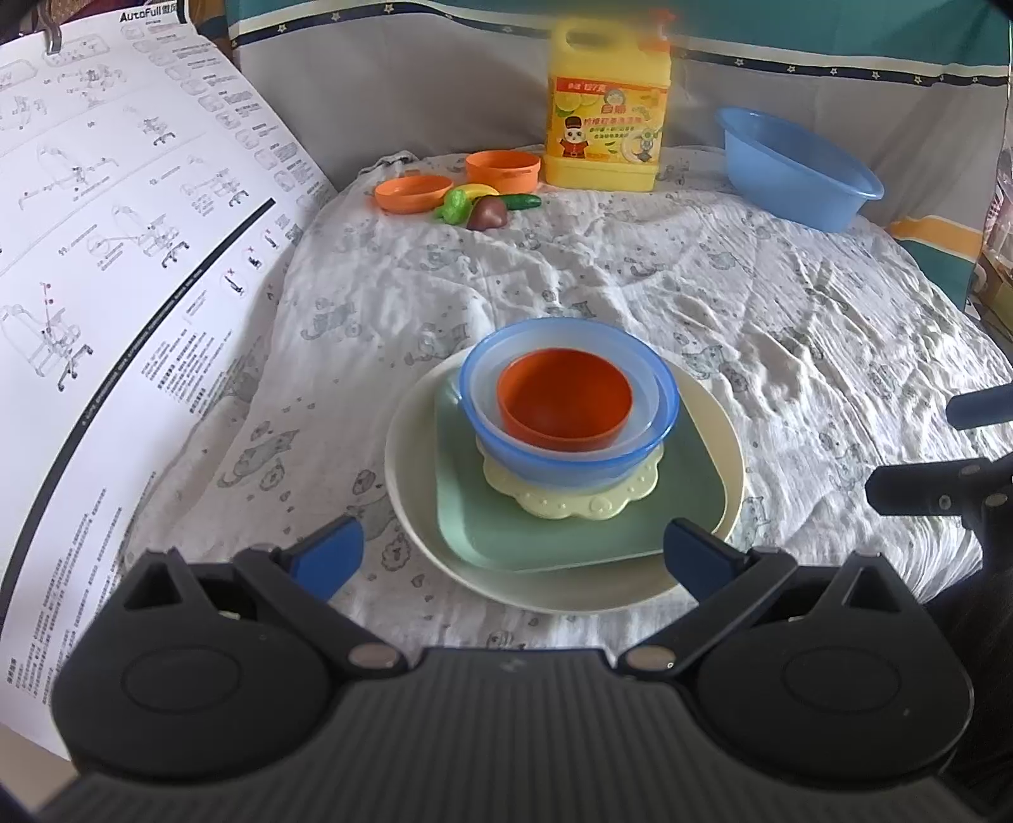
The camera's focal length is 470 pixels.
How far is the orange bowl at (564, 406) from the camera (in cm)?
22.8
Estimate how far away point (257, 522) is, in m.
0.230
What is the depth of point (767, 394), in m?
0.298
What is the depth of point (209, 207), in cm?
38.2
